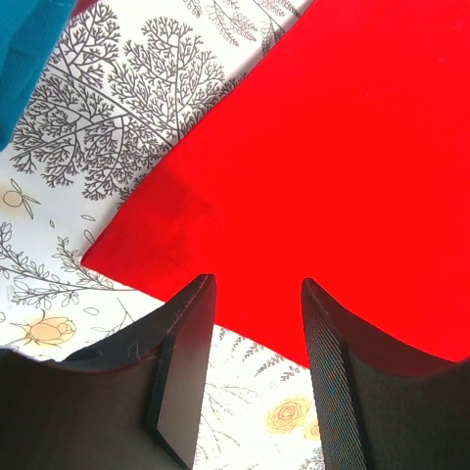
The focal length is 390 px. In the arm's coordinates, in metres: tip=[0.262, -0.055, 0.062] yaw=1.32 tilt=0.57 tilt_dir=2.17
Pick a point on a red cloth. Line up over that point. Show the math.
Red cloth: at (391, 162)
Spot straight below the gripper: (218, 235)
Offset right in the image ≈ 0.096 m
Offset up in the image ≈ 0.028 m
Image right, in the arm's axes = (cos(yaw), sin(yaw)) = (cos(1.32), sin(1.32)) = (0.248, 0.969)
Image up, in the arm's axes = (-sin(yaw), cos(yaw)) = (-0.969, 0.248)
Move = offset right × image right + offset up × image up = 0.096 × (0.248, 0.969) + 0.028 × (-0.969, 0.248) = (-0.003, 0.100) m
Target = tip + move = (0.262, -0.055) + (-0.003, 0.100) = (0.259, 0.045) m
Distance to move = √((-0.003)² + 0.100²) = 0.100 m
Lined up before moving (within 0.02 m)? 0.100 ≥ 0.02, so no
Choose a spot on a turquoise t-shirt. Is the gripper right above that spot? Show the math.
Turquoise t-shirt: at (4, 38)
Spot straight below the gripper: (218, 235)
Offset right in the image ≈ -0.061 m
Offset up in the image ≈ 0.084 m
Image right, in the arm's axes = (cos(yaw), sin(yaw)) = (cos(1.32), sin(1.32)) = (0.248, 0.969)
Image up, in the arm's axes = (-sin(yaw), cos(yaw)) = (-0.969, 0.248)
Move = offset right × image right + offset up × image up = -0.061 × (0.248, 0.969) + 0.084 × (-0.969, 0.248) = (-0.097, -0.038) m
Target = tip + move = (0.262, -0.055) + (-0.097, -0.038) = (0.165, -0.093) m
Distance to move = √((-0.097)² + (-0.038)²) = 0.104 m
Lined up (within 0.02 m)? 0.104 ≥ 0.02, so no
